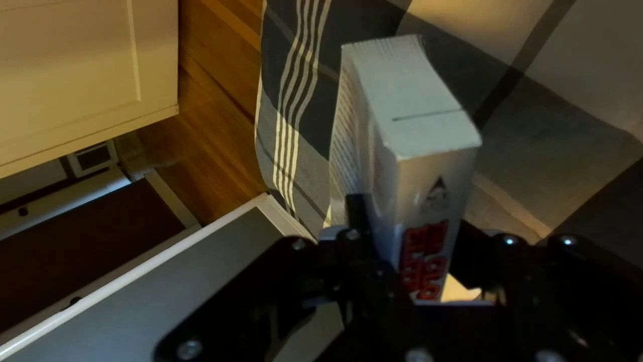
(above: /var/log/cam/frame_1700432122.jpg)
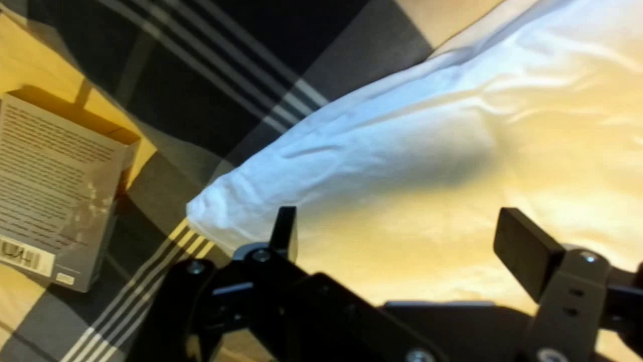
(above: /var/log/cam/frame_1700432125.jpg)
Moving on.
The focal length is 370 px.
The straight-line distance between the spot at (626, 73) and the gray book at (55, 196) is 0.42 m.
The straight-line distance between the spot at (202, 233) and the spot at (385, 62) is 0.15 m.
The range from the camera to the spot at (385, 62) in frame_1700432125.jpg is 0.20 m.
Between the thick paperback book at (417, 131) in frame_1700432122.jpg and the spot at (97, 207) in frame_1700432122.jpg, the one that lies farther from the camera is the spot at (97, 207) in frame_1700432122.jpg.
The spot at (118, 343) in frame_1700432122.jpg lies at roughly 1.34 m from the camera.
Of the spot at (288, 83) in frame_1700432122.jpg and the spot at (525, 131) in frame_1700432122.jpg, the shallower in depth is the spot at (525, 131) in frame_1700432122.jpg.
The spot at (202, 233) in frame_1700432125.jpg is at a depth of 0.23 m.
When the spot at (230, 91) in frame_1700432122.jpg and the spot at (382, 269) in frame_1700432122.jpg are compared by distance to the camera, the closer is the spot at (382, 269) in frame_1700432122.jpg.
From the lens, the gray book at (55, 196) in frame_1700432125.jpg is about 0.34 m away.
